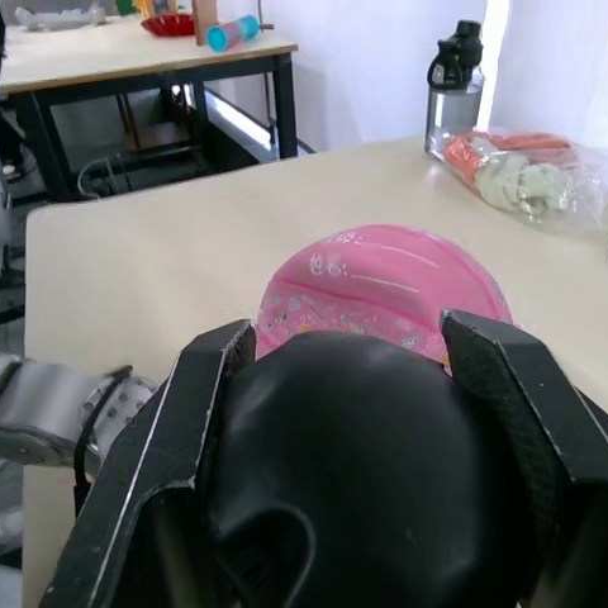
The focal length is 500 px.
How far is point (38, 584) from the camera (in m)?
0.31
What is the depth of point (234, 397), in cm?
7.2
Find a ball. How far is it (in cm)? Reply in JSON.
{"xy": [384, 285], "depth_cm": 32.4}
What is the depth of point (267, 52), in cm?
137.4
